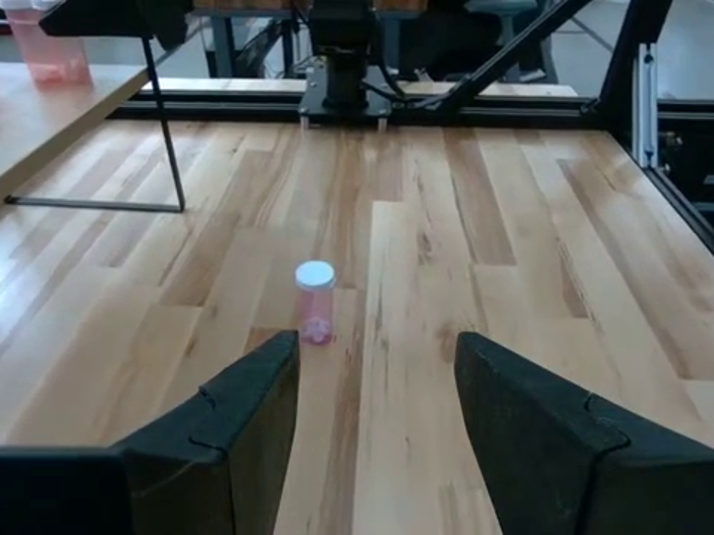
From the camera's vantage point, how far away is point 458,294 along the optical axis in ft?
1.33

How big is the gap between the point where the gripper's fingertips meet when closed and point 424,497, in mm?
197

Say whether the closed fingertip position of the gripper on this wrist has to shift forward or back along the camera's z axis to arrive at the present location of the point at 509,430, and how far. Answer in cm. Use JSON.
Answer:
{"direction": "back", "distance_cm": 2.9}

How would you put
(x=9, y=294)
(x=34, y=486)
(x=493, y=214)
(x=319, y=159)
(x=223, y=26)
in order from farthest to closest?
(x=223, y=26) > (x=319, y=159) > (x=493, y=214) > (x=9, y=294) > (x=34, y=486)

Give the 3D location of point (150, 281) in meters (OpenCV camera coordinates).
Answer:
(-0.180, 0.012, 0.414)

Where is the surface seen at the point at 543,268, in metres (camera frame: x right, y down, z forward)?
(0.166, 0.001, 0.432)

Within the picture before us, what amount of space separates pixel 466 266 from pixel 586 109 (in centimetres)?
39.0

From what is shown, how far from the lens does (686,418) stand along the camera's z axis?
312mm

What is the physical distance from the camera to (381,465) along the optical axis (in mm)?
285

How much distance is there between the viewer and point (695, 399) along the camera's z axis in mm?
325

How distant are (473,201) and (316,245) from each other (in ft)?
0.60

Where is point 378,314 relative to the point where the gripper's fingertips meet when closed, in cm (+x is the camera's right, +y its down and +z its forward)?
(1.0, 1.7, 27.6)

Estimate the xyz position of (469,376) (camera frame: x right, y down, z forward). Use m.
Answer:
(0.023, 0.022, 0.097)

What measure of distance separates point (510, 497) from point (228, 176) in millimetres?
535

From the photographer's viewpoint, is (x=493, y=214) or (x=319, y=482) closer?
(x=319, y=482)

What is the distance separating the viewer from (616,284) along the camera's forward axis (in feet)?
1.37

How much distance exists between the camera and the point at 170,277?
1.371 ft

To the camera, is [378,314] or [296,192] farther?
[296,192]

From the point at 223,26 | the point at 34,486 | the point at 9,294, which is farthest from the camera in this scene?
the point at 223,26

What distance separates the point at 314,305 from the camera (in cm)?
33.5

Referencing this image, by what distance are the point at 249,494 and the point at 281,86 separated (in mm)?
787

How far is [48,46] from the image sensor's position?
380mm

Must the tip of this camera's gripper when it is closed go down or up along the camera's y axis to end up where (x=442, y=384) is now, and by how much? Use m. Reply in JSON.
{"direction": "down", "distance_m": 0.060}

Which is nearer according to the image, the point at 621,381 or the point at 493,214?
the point at 621,381

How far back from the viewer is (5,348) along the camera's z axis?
0.35m

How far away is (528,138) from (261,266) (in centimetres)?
41.6

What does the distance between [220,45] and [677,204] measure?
1.76 m
